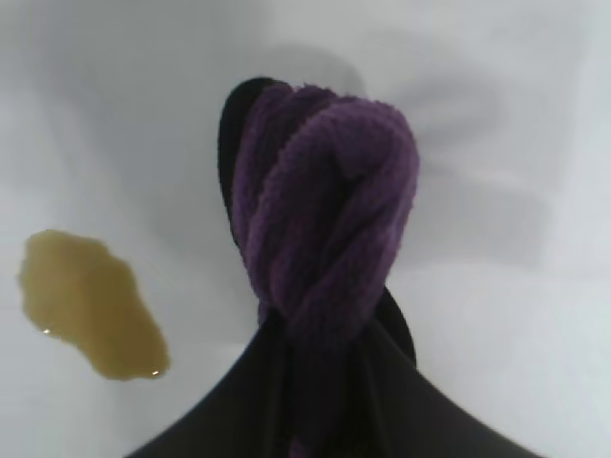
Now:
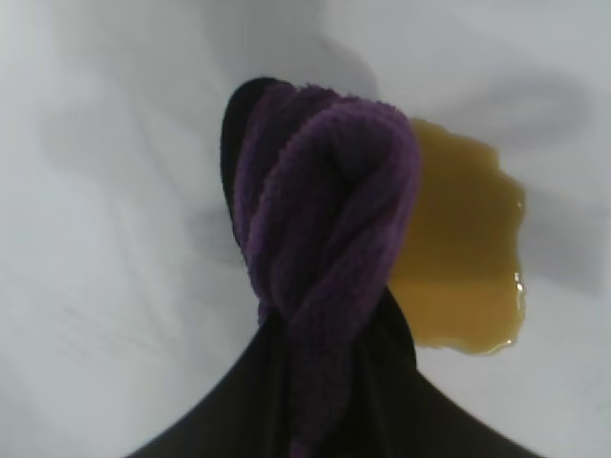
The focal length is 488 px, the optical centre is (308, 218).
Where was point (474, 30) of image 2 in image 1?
[46, 145]
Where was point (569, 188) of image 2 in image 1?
[138, 241]
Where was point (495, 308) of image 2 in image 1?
[133, 333]
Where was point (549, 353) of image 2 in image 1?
[181, 355]
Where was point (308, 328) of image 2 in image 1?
moved
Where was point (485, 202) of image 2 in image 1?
[96, 261]
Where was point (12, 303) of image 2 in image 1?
out of view
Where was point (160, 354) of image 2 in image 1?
out of view
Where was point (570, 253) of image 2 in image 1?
[158, 284]
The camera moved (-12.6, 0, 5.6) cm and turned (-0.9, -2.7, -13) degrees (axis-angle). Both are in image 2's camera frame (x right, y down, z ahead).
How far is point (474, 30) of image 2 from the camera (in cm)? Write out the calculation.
Match in image 1: (46, 145)
Lens distortion: small
Corrected for the turn = (46, 145) rotated by (0.9, 2.7, 13) degrees = (97, 85)
Parallax in x = 97 − 474 = -377 px
Pixels from centre = 97 − 308 = -211 px
Depth = (focal length × move right − pixels from centre × move ahead) ÷ parallax = (488 × (-12.6) − (-211) × 5.6) ÷ (-377) = (-6148.8 − (-1181.6)) ÷ (-377) = -4967.2 ÷ (-377) = 13.2 cm
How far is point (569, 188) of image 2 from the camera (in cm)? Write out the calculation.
Match in image 1: (138, 241)
Lens distortion: small
Corrected for the turn = (138, 241) rotated by (0.9, 2.7, 13) degrees = (163, 197)
Parallax in x = 163 − 569 = -406 px
Pixels from centre = 163 − 308 = -145 px
Depth = (focal length × move right − pixels from centre × move ahead) ÷ parallax = (488 × (-12.6) − (-145) × 5.6) ÷ (-406) = (-6148.8 − (-812)) ÷ (-406) = -5336.8 ÷ (-406) = 13.1 cm
